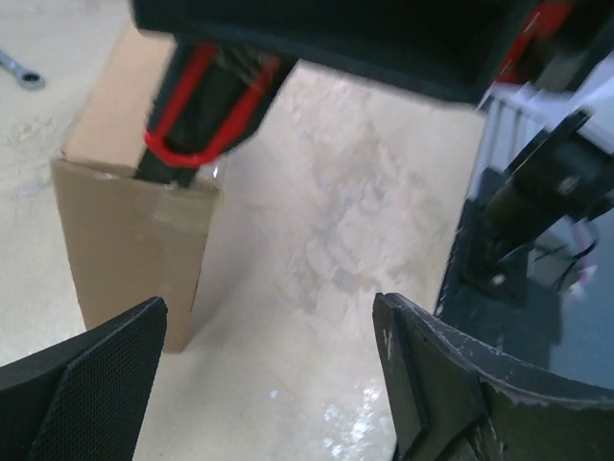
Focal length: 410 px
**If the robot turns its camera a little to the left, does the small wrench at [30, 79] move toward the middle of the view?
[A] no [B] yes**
[B] yes

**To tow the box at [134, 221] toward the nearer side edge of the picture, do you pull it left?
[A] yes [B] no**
[A] yes

